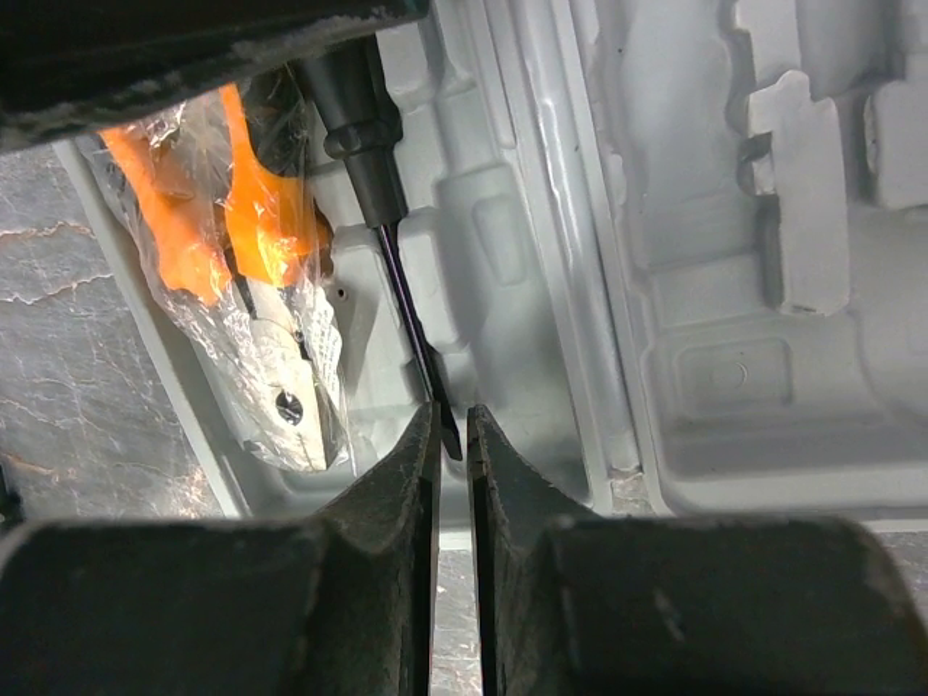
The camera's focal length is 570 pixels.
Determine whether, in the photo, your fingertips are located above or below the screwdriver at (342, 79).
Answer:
below
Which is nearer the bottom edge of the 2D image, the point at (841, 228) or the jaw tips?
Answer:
the jaw tips
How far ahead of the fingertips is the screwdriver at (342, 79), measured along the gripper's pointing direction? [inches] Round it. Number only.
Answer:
2
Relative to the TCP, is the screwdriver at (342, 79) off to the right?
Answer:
no
